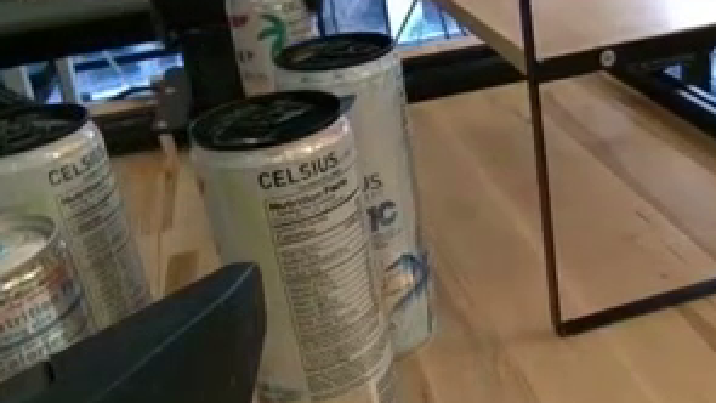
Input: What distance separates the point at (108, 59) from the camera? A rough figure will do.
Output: 1124 millimetres.
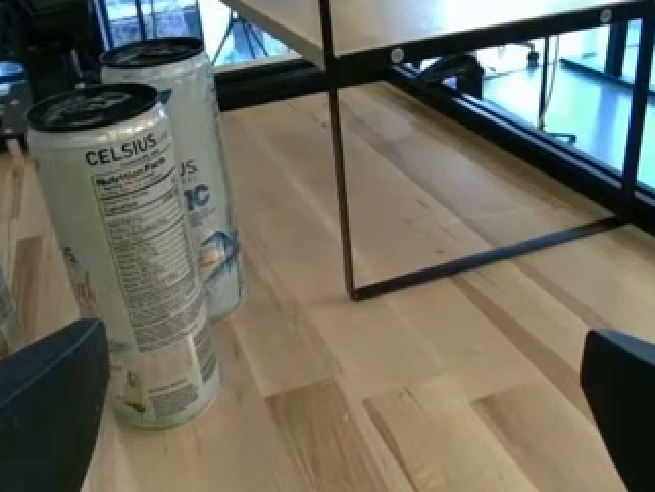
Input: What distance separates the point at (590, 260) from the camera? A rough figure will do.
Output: 421 millimetres.
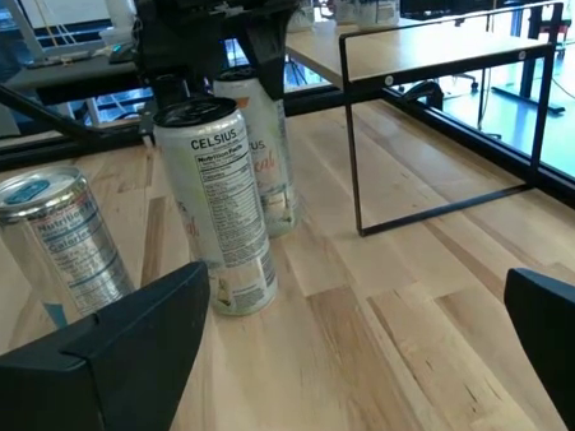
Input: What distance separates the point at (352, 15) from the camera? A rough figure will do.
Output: 572 millimetres.
